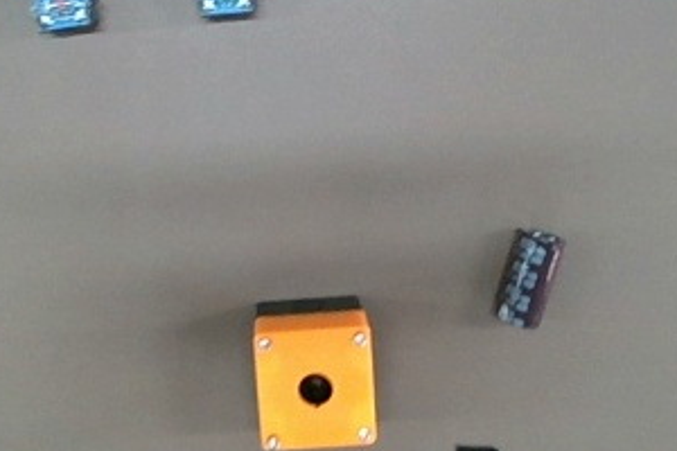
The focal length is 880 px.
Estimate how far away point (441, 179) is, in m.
0.59
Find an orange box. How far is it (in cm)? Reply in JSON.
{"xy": [310, 343], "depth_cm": 54.2}
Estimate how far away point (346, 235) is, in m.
0.59
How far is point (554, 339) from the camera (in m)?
0.60
